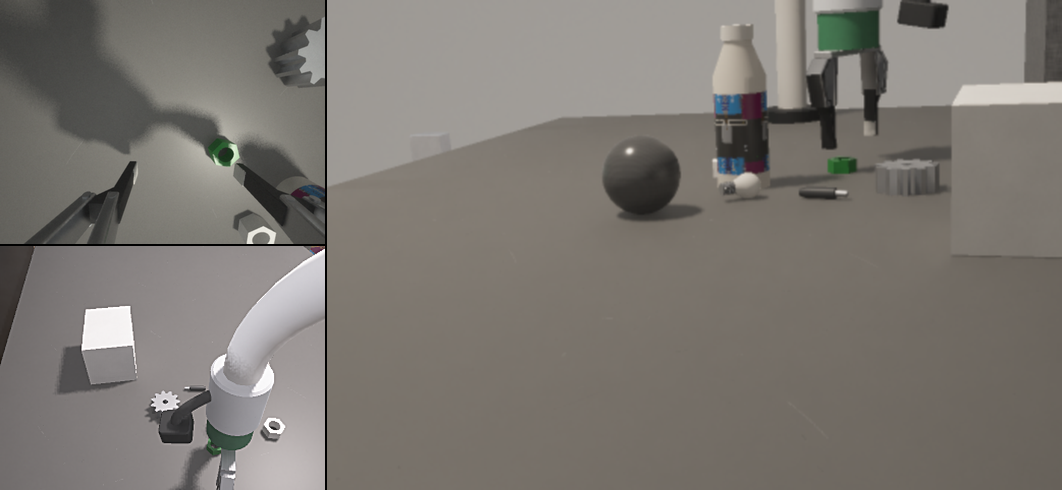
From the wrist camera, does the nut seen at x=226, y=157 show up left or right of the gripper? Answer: right
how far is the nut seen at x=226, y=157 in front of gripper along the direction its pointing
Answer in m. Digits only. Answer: 0.018
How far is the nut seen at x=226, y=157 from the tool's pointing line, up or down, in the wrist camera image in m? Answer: up 0.002
